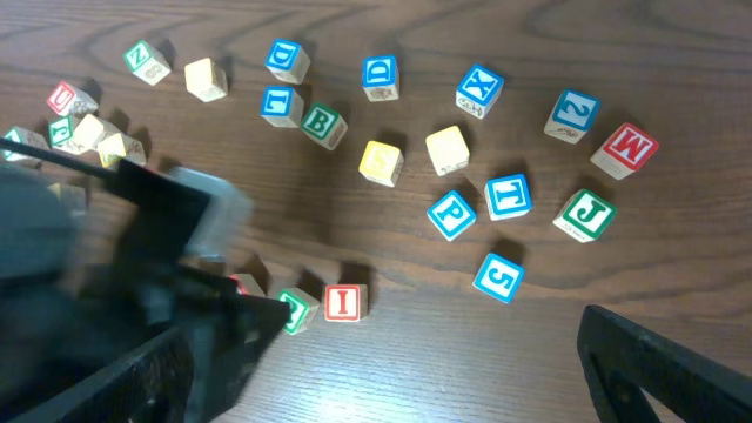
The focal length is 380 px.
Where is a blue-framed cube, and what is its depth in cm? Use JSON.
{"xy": [499, 275], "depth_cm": 30.0}
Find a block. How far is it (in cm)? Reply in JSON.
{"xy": [623, 154], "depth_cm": 29.6}
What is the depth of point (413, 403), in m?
0.33
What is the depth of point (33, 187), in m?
0.13
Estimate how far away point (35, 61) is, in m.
0.49
